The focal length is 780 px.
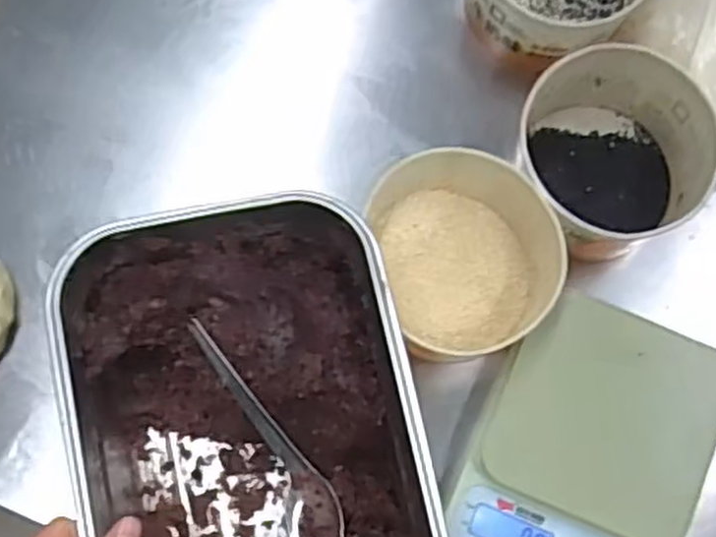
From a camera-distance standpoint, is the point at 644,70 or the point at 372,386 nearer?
the point at 372,386

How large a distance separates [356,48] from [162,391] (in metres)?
0.32

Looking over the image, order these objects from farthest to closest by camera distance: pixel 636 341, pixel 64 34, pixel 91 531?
pixel 64 34, pixel 636 341, pixel 91 531

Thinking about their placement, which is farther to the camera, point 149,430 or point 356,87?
point 356,87

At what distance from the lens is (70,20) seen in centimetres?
62.5

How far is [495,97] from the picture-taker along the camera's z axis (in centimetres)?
64.4

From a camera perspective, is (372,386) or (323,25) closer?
(372,386)

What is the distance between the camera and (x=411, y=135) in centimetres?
63.3

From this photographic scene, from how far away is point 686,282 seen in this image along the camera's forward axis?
578 millimetres

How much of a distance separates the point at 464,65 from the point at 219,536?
406 mm

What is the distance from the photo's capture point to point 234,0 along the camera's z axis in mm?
656

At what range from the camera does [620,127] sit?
611 millimetres

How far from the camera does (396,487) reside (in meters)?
0.49

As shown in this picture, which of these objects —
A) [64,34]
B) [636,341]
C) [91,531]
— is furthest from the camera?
[64,34]

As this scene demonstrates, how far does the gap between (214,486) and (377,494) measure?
0.11 metres

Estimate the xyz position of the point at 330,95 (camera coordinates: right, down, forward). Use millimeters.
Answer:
(-22, -130, 645)

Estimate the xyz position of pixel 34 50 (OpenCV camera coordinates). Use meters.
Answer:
(-0.241, -0.157, 0.613)

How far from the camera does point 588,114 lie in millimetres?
611

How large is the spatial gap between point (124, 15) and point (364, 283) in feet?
0.97

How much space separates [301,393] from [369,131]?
0.23m

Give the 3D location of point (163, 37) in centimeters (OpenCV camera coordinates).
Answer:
(-15.1, -17.2, 63.9)

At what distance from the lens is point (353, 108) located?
644mm

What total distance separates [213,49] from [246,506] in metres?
0.35
